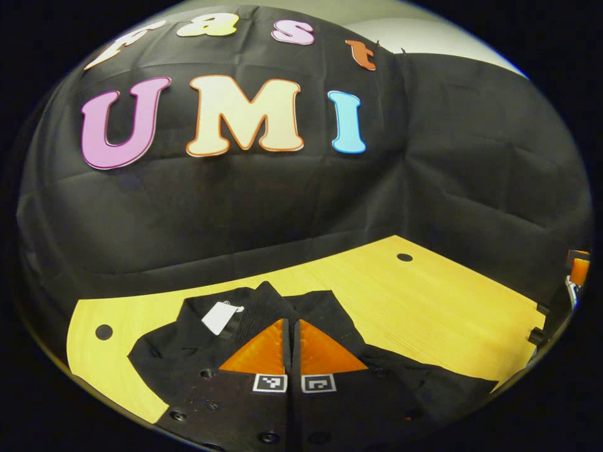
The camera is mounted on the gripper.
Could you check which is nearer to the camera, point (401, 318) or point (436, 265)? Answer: point (401, 318)
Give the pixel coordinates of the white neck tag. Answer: (219, 316)
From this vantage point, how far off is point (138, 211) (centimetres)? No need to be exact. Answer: 38 centimeters
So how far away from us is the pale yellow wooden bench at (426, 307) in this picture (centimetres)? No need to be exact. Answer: 32 centimeters
